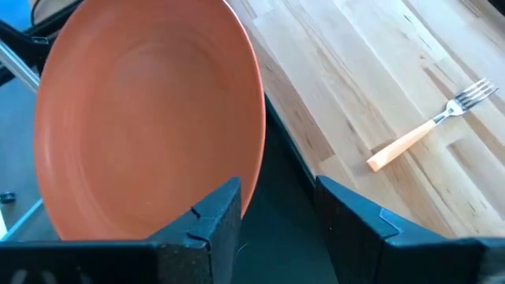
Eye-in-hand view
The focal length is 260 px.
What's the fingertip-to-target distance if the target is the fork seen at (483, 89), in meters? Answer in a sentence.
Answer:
Measured at the fingertips, my distance to the fork seen at (483, 89) is 0.414 m.
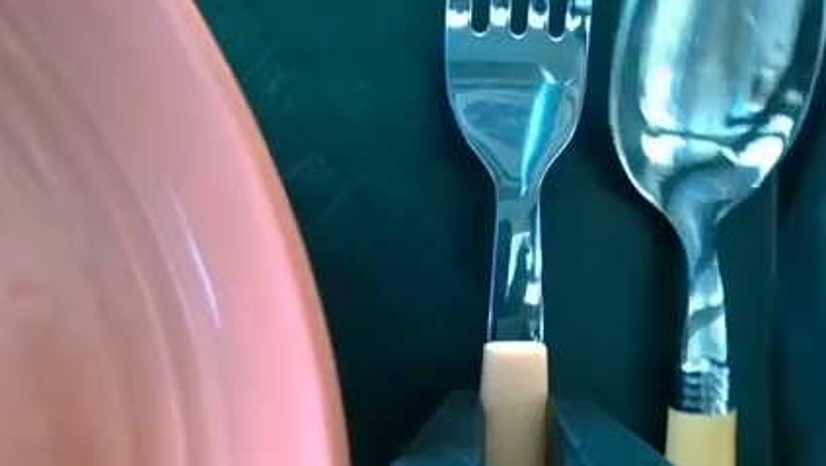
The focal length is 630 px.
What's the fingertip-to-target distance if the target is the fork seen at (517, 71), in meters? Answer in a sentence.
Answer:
Measured at the fingertips, my distance to the fork seen at (517, 71) is 0.060 m.
